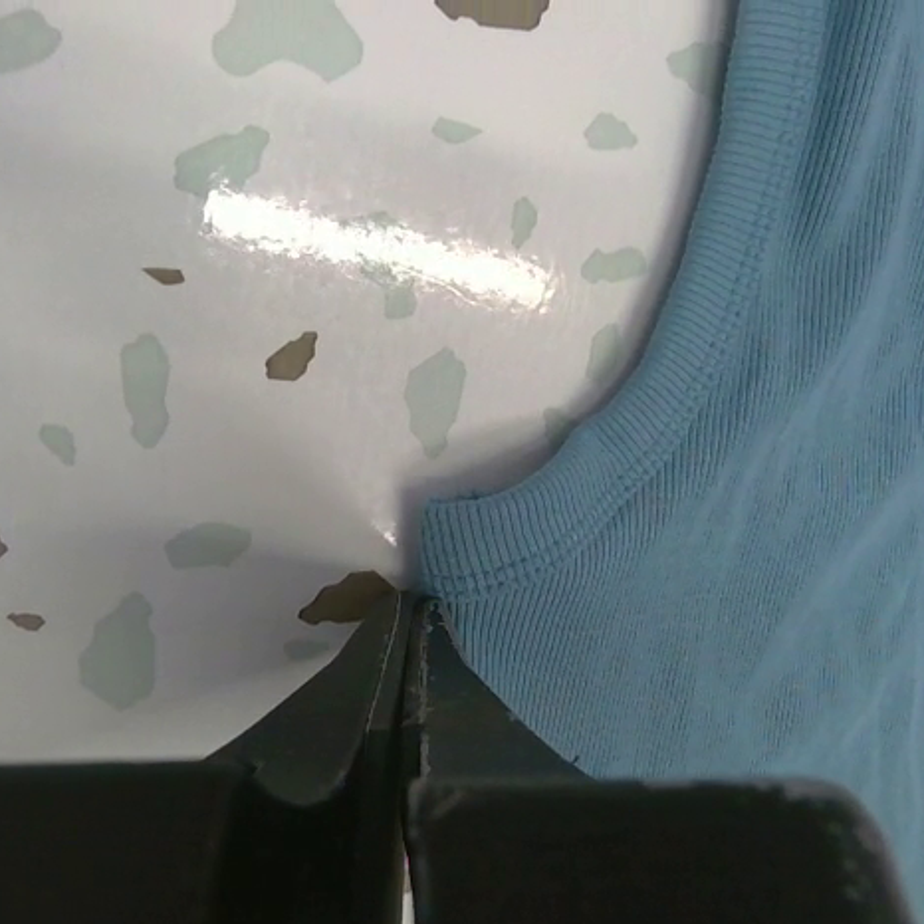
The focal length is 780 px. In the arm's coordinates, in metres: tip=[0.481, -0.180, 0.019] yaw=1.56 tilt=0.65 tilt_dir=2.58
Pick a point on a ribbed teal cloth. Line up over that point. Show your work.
Ribbed teal cloth: pixel (792, 564)
Going straight down, the gripper lands at: (405, 601)
Error right in the image: about 0.098 m
Error up in the image: about -0.006 m (measured in the arm's xy plane; from this camera angle, the point appears above the landing spot)
Image right, in the arm's axes = (cos(yaw), sin(yaw)) = (cos(1.56), sin(1.56)) = (0.011, 1.000)
Image up, in the arm's axes = (-sin(yaw), cos(yaw)) = (-1.000, 0.011)
Move = error right * image right + error up * image up = 0.098 * (0.011, 1.000) + (-0.006) * (-1.000, 0.011) = (0.007, 0.098) m
New position = tip + move = (0.481, -0.180) + (0.007, 0.098) = (0.488, -0.082) m
Length of the move = sqrt(0.007^2 + 0.098^2) = 0.098 m
Lined up before the move (within 0.02 m)? 0.098 >= 0.02, so no
